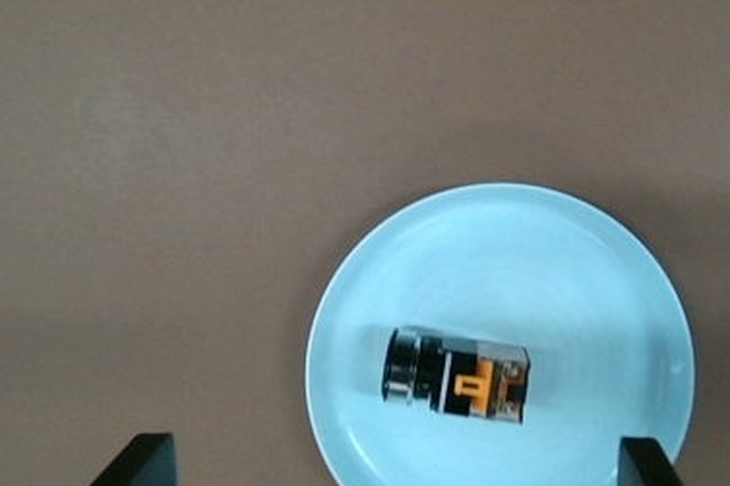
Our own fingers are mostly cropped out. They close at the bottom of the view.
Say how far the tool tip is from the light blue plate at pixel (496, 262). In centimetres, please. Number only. 21.3
